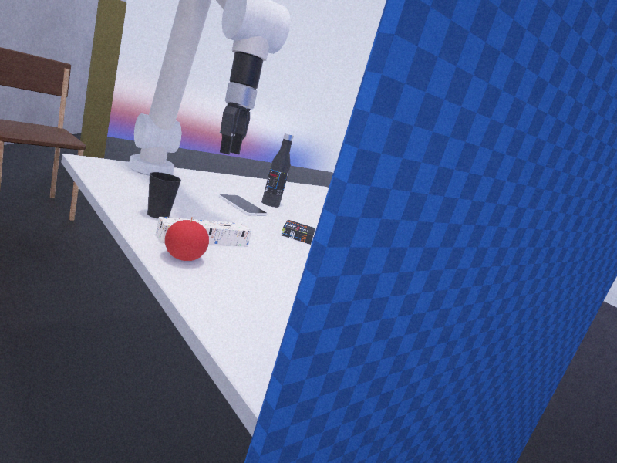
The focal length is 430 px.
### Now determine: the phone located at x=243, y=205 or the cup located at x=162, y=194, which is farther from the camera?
The phone, I'd say.

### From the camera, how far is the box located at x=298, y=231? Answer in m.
About 1.128 m.

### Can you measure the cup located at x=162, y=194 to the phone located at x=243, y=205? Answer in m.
Estimated: 0.328 m.

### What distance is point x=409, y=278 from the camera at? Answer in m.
I'd estimate 0.517 m.

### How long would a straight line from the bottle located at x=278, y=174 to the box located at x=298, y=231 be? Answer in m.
Looks like 0.291 m.

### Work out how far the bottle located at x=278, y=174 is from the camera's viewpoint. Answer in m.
Close to 1.348 m.

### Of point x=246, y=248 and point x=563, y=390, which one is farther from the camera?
Looks like point x=563, y=390.

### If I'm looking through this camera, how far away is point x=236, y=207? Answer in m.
1.250 m, roughly.

